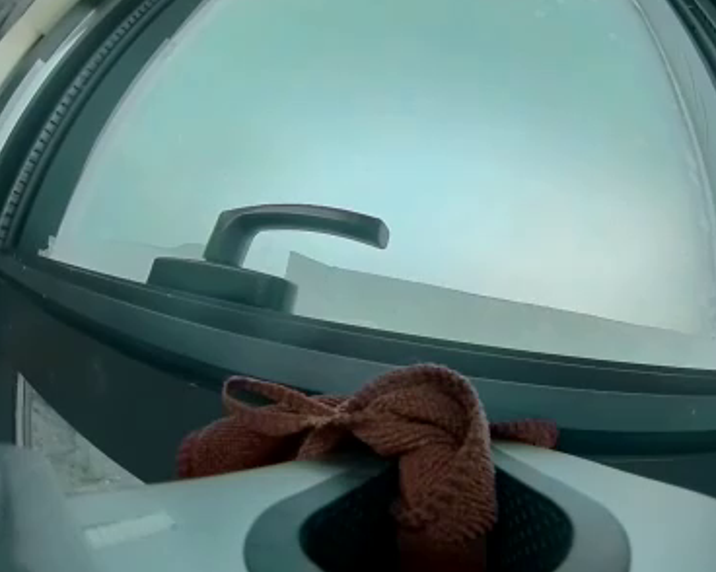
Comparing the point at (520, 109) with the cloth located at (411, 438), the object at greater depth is the point at (520, 109).
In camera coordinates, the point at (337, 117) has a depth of 10 inches.
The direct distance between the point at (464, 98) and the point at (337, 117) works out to 4 inches.
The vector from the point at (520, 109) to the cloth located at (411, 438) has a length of 10 inches.
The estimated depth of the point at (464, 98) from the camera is 9 inches.
